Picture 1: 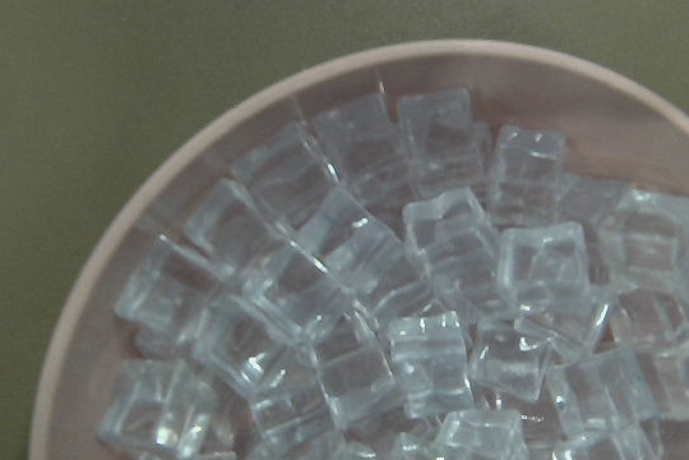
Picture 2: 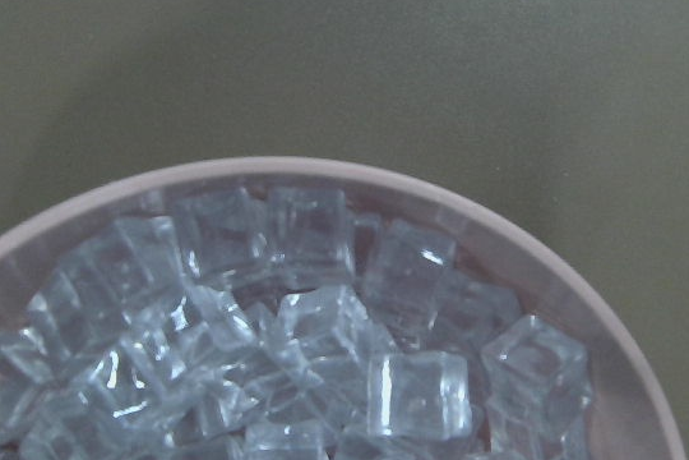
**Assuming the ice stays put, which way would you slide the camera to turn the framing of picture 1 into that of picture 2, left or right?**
Right.

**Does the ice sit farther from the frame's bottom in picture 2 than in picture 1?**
No.

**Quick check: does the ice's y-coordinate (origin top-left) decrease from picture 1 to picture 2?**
No.

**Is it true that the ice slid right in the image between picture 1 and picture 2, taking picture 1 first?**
No.

